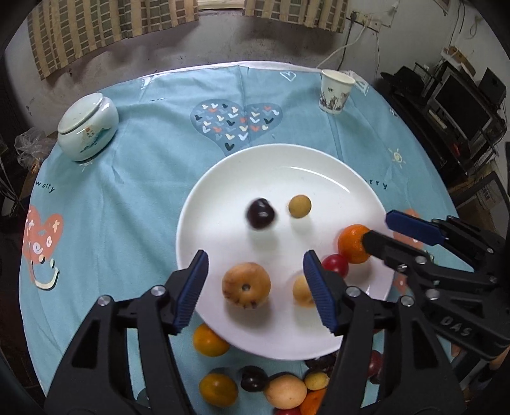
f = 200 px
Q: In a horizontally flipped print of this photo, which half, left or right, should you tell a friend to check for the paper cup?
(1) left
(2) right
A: 1
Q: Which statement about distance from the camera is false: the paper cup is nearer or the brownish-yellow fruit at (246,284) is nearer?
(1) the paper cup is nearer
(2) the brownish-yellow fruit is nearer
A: 1
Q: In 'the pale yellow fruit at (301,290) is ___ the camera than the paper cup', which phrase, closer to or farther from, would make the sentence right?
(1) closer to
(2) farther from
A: 1
